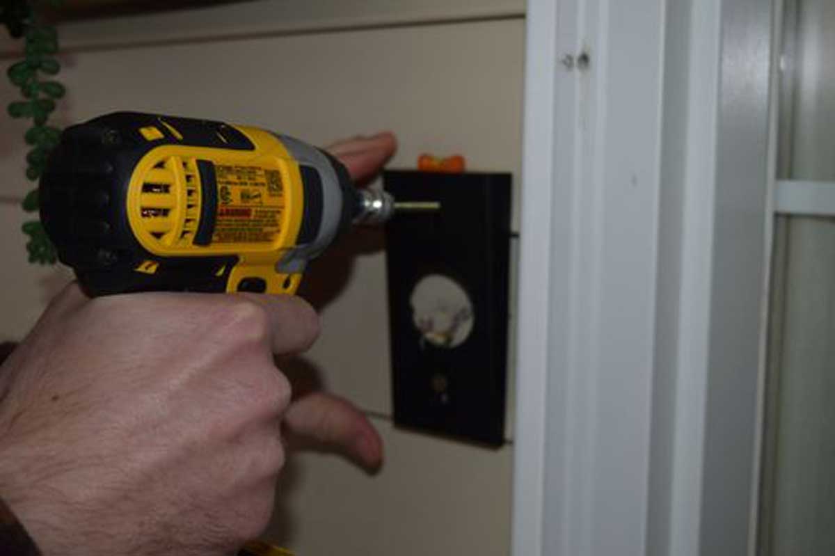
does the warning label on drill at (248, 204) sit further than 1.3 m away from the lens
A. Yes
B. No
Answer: B. No
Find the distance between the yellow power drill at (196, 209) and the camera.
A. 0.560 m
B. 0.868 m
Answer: A. 0.560 m
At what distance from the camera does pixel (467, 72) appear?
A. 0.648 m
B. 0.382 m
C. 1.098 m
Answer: A. 0.648 m
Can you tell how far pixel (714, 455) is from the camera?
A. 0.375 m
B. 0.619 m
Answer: B. 0.619 m
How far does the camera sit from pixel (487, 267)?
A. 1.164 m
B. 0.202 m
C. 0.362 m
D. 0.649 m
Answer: D. 0.649 m
